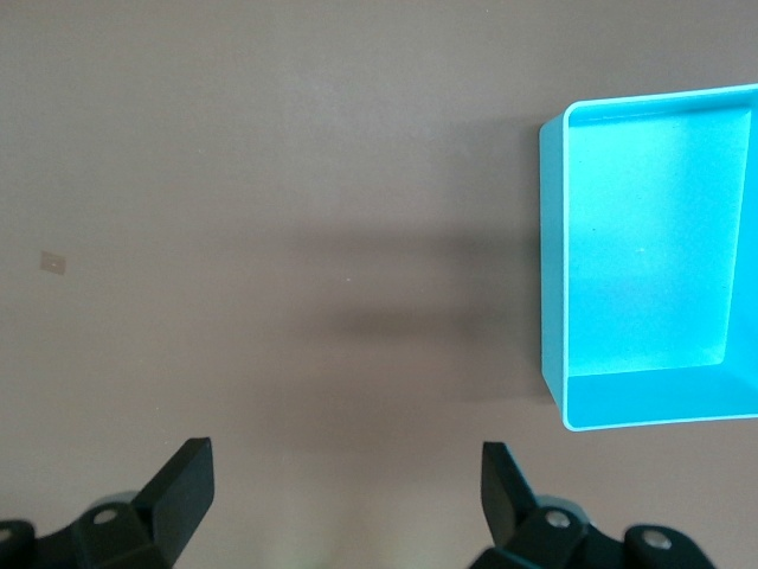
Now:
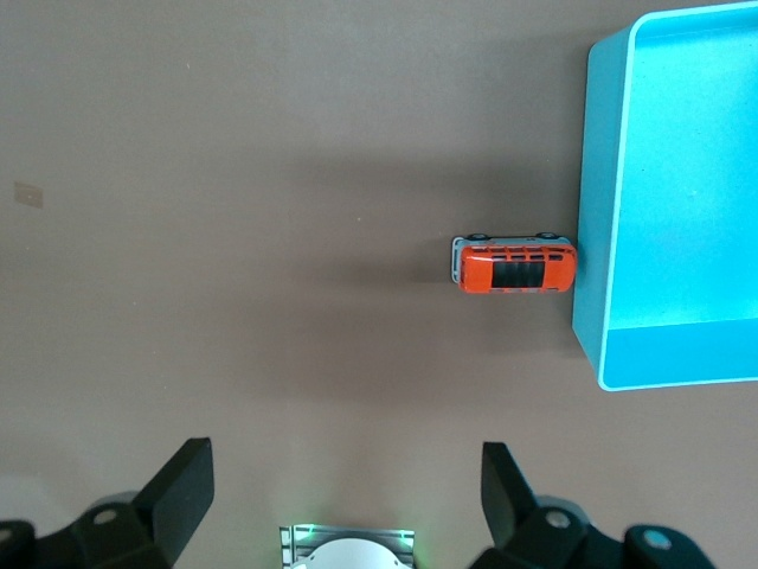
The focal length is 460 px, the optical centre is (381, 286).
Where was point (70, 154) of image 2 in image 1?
[92, 227]
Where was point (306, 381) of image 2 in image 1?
[300, 432]
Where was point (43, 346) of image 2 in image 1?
[52, 403]
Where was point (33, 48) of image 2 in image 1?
[70, 140]
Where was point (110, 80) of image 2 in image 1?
[132, 164]
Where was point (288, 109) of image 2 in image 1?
[284, 186]
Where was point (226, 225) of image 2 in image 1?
[228, 287]
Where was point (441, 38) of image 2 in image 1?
[414, 126]
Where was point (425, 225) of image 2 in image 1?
[407, 283]
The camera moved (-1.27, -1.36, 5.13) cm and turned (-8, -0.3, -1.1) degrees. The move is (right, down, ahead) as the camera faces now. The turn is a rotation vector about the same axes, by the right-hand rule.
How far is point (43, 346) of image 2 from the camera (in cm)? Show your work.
In image 1: (52, 403)
Lens distortion: small
Corrected for the turn = (52, 403) rotated by (8, 0.3, 1.1) degrees = (62, 330)
Disparity in x = 62 - 43 = 19 px
Pixels from centre = 62 - 381 = -319 px
Depth = (focal length * move right - pixels from centre * move ahead) / disparity = (460 * (-1.27) - (-319) * 5.13) / 19 = (-584.2 - (-1636.47)) / 19 = 1052.27 / 19 = 55.4 cm
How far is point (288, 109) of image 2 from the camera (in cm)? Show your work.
In image 1: (284, 186)
Lens distortion: small
Corrected for the turn = (284, 186) rotated by (8, 0.3, 1.1) degrees = (285, 114)
Disparity in y = 114 - 109 = 5 px, too small to triangulate
Depth by eye ~ 44.9 cm
